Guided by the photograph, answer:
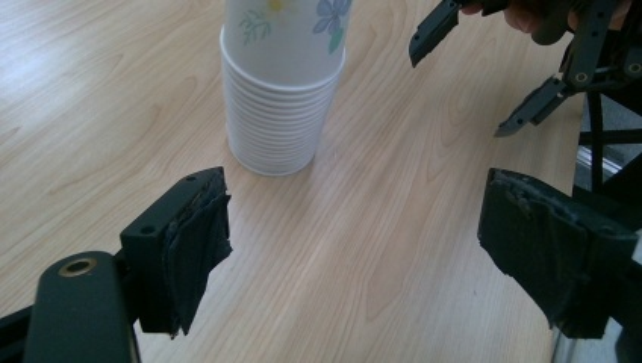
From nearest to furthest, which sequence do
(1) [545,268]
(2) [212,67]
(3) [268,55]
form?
(1) [545,268]
(3) [268,55]
(2) [212,67]

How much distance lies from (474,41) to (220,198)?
16.16 inches

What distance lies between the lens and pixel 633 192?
11.91 inches

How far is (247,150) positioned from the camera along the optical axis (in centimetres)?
23.3

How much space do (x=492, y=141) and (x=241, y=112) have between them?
0.810ft

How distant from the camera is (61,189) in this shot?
22.0cm

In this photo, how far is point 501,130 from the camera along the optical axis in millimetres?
191

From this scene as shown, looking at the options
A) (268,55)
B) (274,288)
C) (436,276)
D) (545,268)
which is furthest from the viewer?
(436,276)

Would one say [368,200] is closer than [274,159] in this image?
No

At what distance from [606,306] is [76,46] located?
14.57 inches

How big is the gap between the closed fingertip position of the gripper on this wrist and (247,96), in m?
0.10

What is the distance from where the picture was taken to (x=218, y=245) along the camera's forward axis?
9.1cm

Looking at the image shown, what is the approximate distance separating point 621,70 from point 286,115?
0.18 meters

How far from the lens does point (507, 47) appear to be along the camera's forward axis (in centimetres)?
40.3

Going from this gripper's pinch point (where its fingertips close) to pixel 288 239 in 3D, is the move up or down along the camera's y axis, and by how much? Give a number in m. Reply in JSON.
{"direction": "down", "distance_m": 0.034}

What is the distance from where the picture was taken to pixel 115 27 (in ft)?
0.98

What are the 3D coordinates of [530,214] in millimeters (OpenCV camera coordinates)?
(50, 8, 78)

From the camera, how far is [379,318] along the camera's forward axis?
220 millimetres

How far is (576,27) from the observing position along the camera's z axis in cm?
18.2

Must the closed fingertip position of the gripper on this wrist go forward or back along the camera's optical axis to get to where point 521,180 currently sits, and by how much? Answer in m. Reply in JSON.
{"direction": "back", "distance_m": 0.029}

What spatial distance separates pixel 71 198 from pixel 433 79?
0.34 metres

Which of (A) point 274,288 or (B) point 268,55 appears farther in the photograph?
(A) point 274,288

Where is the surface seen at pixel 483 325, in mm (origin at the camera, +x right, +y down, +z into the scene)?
(115, 102, 231)

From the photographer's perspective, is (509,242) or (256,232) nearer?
(509,242)

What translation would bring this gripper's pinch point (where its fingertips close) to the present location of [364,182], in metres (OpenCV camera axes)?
(0.025, -0.007, 0.155)

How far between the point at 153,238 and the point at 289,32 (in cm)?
11.8

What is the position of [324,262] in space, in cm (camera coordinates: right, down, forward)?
(0.3, 5.7, 23.1)
